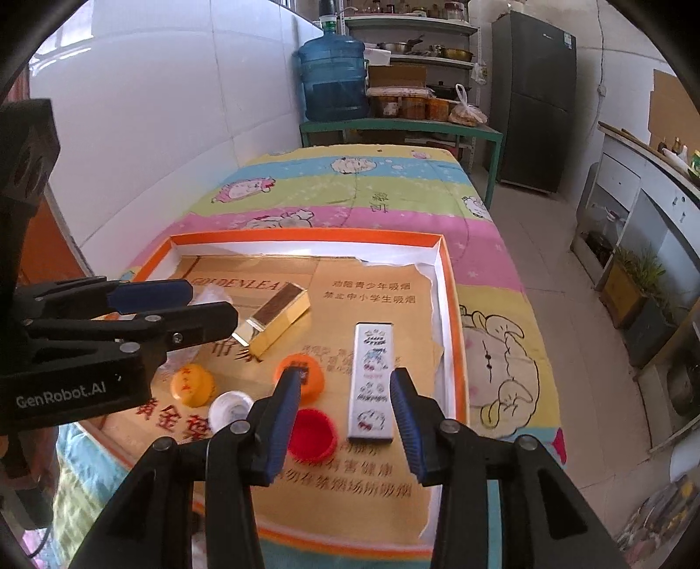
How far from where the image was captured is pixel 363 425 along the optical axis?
13.3 cm

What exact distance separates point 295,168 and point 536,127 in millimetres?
1923

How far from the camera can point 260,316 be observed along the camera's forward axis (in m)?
0.176

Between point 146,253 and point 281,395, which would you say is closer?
point 281,395

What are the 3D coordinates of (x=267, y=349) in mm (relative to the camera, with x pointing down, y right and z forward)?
(30, -55, 180)

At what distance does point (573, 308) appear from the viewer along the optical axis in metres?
0.824

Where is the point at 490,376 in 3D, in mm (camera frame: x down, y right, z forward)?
(47, 97, 159)

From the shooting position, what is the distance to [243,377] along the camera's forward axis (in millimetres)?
166

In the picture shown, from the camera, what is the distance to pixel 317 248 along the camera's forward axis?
0.803ft

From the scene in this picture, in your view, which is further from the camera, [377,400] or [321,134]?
[321,134]

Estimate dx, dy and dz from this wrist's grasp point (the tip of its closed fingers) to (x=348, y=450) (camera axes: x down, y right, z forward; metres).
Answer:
(0.044, 0.000, 0.005)

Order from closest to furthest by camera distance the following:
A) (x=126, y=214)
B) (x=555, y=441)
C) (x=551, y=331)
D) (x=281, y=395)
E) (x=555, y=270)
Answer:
1. (x=281, y=395)
2. (x=555, y=441)
3. (x=126, y=214)
4. (x=551, y=331)
5. (x=555, y=270)

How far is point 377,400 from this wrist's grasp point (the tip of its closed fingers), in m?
0.026

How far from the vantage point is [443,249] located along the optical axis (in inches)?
8.02

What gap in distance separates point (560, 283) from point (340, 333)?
1.228 m

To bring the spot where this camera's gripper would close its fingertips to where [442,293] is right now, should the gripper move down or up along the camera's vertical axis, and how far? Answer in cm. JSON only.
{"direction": "up", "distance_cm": 4.6}

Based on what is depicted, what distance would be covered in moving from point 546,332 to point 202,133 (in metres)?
1.167

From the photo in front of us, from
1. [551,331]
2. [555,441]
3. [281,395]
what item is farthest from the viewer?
[551,331]

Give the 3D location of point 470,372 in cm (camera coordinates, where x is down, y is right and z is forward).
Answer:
(4.4, 8.3, 16.3)

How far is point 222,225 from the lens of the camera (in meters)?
0.327

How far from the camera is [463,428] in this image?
0.075 m

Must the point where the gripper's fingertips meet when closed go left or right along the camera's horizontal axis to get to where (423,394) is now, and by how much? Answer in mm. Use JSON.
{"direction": "right", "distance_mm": 45}

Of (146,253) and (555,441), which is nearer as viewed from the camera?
(555,441)

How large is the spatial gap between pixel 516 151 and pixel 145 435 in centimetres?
224.6

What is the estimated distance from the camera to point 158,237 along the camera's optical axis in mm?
345

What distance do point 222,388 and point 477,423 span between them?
0.166 meters

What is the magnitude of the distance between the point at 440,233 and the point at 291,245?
0.160 m
